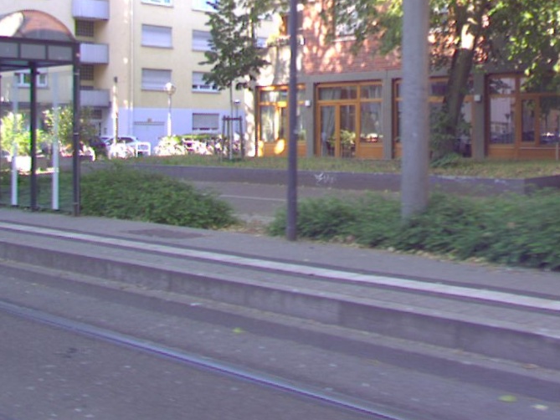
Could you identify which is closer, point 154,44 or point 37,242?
point 37,242

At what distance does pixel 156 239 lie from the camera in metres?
10.1

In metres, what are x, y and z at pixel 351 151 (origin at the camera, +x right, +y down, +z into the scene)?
(2.86, -2.26, 33.05)

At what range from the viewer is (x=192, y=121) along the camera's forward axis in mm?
56783

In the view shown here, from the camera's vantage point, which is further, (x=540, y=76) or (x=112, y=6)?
(x=112, y=6)

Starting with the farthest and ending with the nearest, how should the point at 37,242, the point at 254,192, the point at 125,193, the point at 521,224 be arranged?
the point at 254,192
the point at 125,193
the point at 37,242
the point at 521,224

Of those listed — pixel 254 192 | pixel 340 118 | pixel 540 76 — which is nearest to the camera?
pixel 254 192

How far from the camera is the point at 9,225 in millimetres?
11916

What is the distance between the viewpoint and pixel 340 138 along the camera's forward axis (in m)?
32.4

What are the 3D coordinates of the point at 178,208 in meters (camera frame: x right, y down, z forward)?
(-1.48, -0.03, 12.67)

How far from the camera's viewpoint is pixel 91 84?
182 ft

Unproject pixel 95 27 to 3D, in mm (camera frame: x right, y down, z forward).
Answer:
(-11984, -11687, 55147)

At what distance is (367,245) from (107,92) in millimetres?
47687

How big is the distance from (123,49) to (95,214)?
41768 mm

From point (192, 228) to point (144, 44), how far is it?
1701 inches

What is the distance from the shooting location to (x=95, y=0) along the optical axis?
55.1 metres

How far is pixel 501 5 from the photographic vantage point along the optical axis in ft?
72.1

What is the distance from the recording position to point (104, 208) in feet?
42.8

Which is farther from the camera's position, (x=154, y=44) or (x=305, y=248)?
(x=154, y=44)

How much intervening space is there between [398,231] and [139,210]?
5195mm

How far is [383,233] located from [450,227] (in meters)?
0.75

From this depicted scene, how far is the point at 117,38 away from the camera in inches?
2105

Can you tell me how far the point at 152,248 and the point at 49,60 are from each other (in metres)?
4.55
